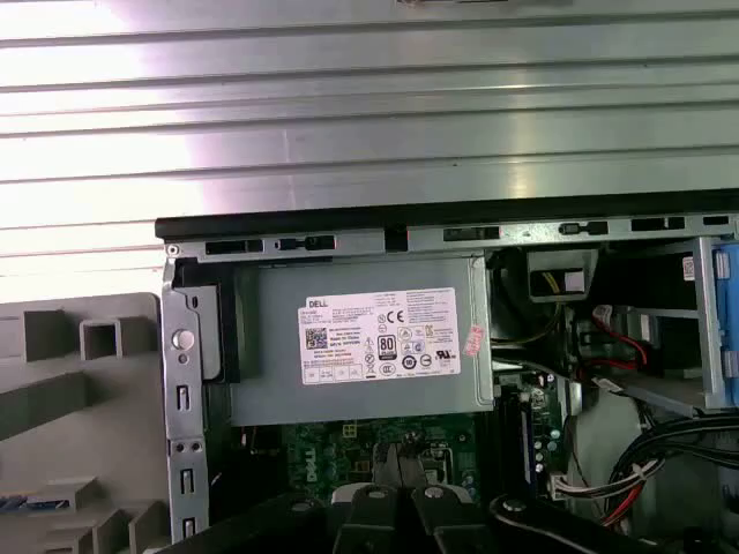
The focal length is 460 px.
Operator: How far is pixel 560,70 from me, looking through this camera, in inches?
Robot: around 15.4 in
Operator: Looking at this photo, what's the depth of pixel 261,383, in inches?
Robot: around 8.8 in
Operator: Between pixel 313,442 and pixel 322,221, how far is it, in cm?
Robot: around 21.6 cm
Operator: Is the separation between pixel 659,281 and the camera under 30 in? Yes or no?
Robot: yes
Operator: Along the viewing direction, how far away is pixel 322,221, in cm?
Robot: around 21.4 cm
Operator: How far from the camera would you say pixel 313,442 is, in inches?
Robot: around 14.3 in
